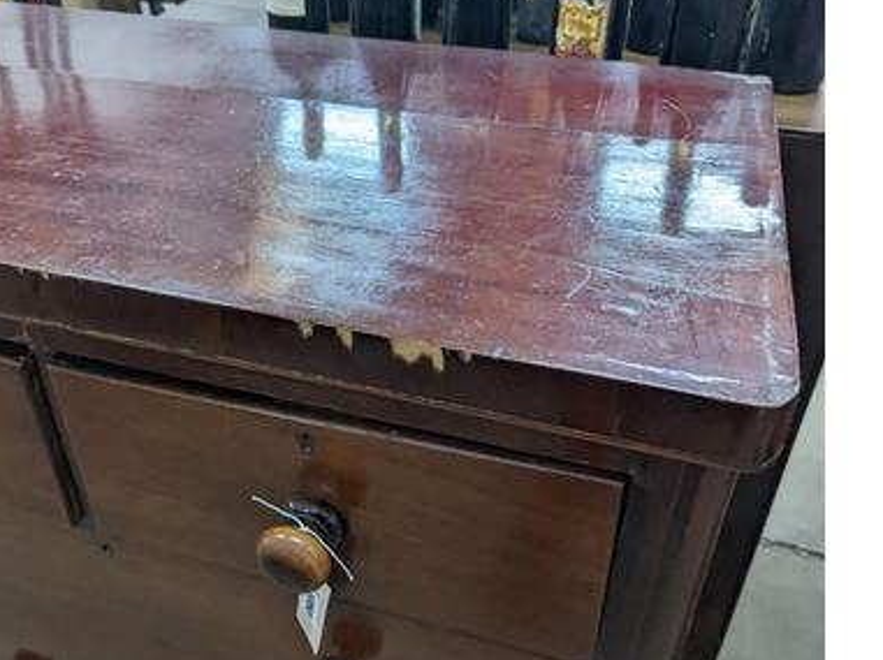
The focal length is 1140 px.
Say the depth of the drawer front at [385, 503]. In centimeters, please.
It's roughly 75.6 cm from the lens.
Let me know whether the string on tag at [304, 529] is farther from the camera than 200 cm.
no
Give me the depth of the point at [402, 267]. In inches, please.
Roughly 28.9 in from the viewpoint.
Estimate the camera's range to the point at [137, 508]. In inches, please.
Approximately 32.9 in.
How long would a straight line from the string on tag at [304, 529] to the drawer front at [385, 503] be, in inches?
Approximately 2.3 in.
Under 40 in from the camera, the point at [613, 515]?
yes
